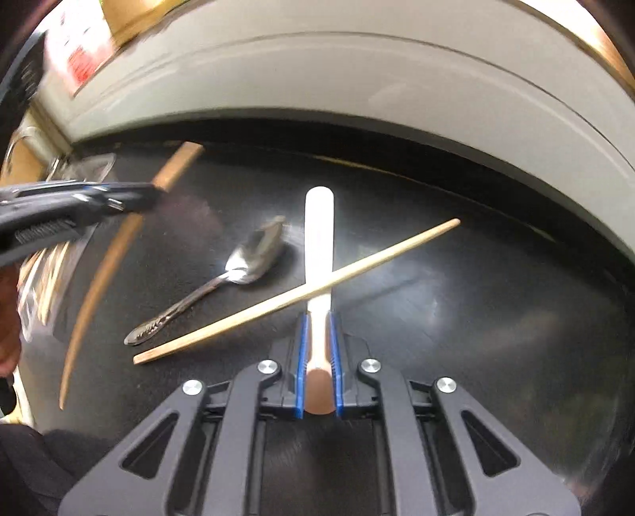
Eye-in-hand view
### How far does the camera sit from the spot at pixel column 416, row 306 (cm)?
About 13.0 centimetres.

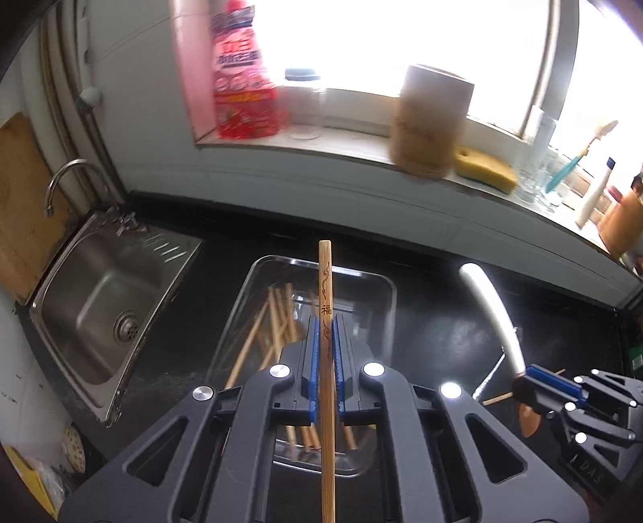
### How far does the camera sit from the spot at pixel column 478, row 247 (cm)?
About 34.8 centimetres.

